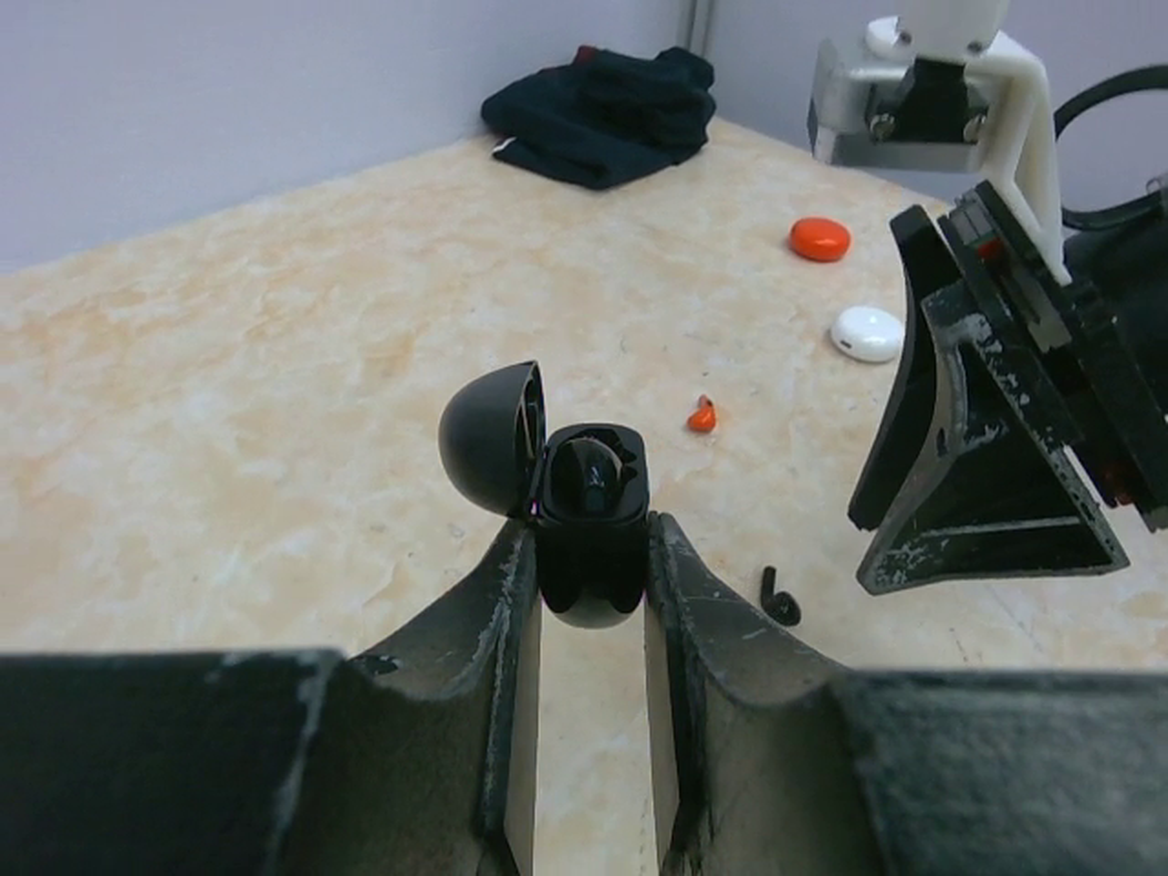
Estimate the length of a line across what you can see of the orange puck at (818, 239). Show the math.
Physical size ~ 4.8 cm
Opposite edges: (789, 239), (849, 239)
Apparent size = 849 - 789 = 60 px
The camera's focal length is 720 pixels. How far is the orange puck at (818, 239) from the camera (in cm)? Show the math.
Depth = focal length * physical size / apparent size = 720 * 4.8 / 60 = 57.6 cm
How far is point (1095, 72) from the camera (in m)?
0.619
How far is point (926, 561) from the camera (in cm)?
23.9
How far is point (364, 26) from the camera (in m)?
0.584
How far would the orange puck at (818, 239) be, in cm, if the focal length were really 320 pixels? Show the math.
Depth = focal length * physical size / apparent size = 320 * 4.8 / 60 = 25.6 cm
